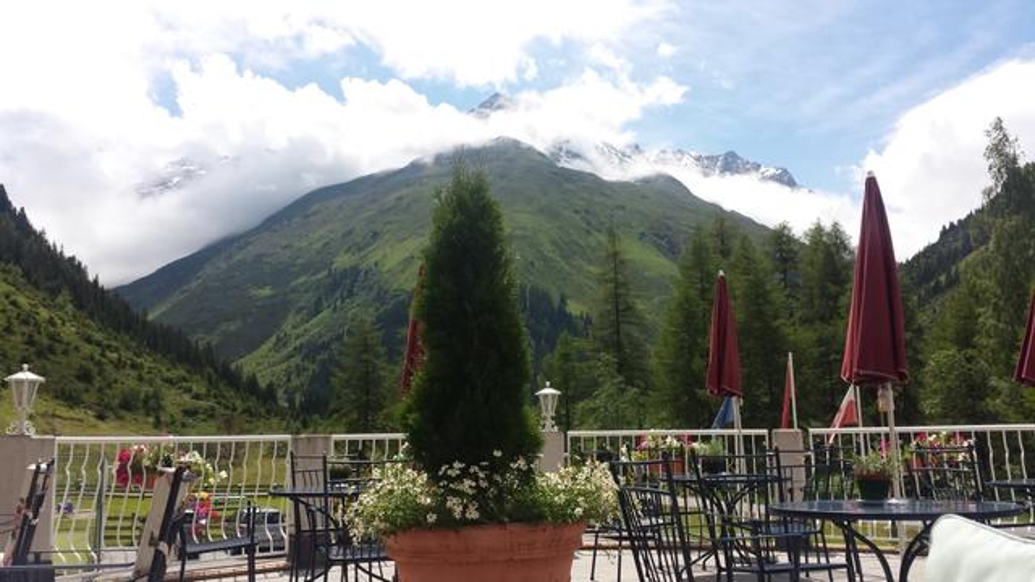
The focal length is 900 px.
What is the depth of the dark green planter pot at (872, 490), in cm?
518.0
